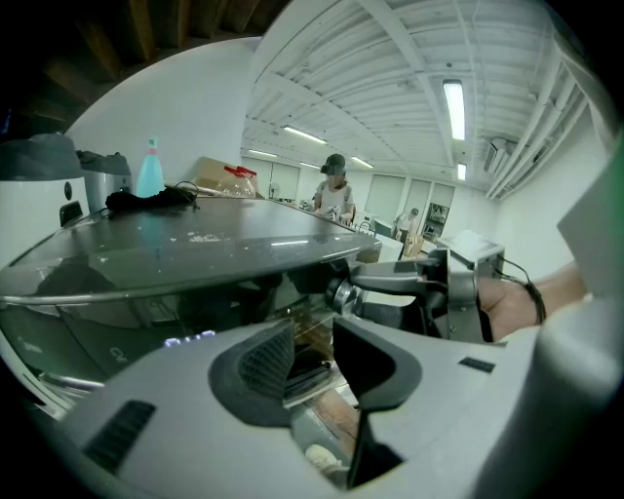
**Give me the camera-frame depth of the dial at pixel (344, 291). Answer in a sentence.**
The depth is 17.0 cm.

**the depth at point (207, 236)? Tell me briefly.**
14.0 cm, roughly.

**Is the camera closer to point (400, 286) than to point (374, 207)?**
yes

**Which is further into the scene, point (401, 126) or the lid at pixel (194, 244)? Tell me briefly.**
Probably point (401, 126).

